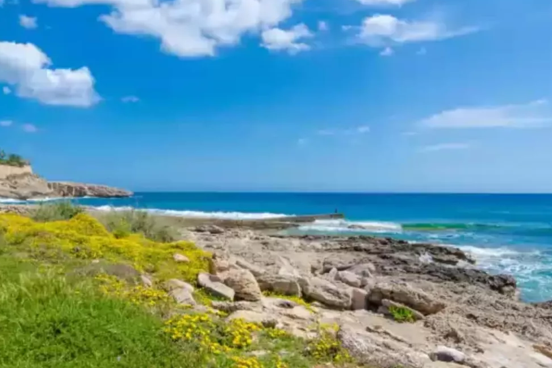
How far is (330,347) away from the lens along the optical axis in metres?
6.06

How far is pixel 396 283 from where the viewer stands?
13286mm

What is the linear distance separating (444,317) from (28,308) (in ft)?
28.9

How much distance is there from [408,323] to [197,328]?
5950 millimetres

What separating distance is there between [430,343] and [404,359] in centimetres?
337

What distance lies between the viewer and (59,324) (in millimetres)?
5603

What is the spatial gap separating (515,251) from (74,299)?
87.5ft

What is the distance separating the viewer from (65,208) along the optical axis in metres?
19.2

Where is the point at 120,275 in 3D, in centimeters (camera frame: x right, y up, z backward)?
(-303, -179, -863)

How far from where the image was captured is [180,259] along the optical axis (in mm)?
10784

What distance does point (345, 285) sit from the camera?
12.3m

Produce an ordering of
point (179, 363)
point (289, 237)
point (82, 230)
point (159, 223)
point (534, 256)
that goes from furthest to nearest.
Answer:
point (289, 237) > point (534, 256) > point (159, 223) > point (82, 230) > point (179, 363)

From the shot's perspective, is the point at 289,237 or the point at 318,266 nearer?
the point at 318,266

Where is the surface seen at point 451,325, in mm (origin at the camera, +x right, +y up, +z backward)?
(3764, -3094, -10201)

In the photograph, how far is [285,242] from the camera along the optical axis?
26.3 m

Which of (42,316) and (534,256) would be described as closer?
(42,316)

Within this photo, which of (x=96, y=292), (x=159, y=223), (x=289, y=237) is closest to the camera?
(x=96, y=292)

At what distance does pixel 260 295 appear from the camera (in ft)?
31.0

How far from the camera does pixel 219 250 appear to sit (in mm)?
17333

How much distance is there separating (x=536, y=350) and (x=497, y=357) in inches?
83.9

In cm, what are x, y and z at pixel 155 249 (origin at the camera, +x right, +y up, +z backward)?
(-314, -170, -1159)

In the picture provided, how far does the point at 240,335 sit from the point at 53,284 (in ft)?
10.6

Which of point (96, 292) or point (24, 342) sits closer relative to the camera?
point (24, 342)
